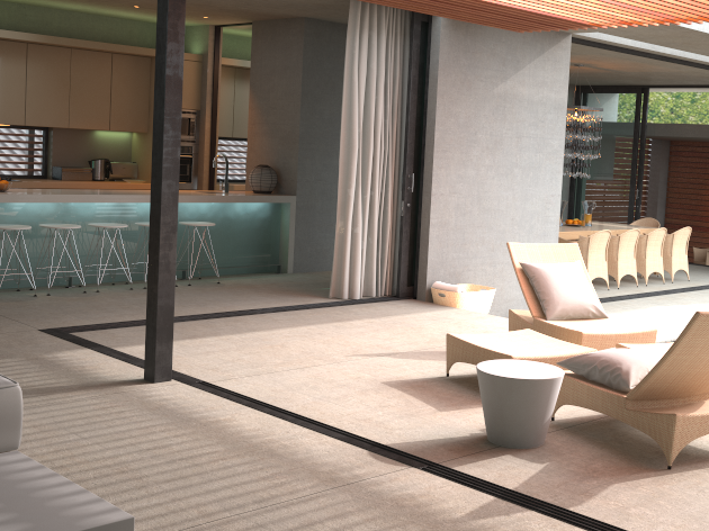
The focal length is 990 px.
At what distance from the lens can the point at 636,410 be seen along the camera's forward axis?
518cm

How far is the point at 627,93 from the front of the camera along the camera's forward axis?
18.4 m

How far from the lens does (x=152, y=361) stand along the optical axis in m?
6.27

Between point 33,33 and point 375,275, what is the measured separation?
17.4ft

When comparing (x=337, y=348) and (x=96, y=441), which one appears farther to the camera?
(x=337, y=348)

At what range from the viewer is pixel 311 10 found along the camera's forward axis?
35.3 feet

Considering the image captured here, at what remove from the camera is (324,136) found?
11749 mm

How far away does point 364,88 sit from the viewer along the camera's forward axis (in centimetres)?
973

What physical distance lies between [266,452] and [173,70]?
2456mm

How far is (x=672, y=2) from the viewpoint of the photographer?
7.44 m

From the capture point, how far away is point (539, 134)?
434 inches

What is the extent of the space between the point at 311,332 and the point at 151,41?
21.0 ft

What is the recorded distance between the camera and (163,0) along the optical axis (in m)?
6.02

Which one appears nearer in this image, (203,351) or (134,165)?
(203,351)

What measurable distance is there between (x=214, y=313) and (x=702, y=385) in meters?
4.65

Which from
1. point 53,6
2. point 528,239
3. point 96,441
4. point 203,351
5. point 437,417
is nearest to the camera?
point 96,441

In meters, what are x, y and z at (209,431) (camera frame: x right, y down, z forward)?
(-0.74, 0.86, 5.29)

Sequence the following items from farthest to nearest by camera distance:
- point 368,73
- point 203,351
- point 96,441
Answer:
point 368,73, point 203,351, point 96,441

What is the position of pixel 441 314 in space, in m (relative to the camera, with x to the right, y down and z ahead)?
(0.83, 0.46, 9.37)

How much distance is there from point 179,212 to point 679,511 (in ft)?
24.3

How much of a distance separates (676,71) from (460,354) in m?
10.0

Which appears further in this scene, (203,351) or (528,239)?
(528,239)

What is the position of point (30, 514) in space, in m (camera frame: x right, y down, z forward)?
(-1.06, 0.82, 3.43)
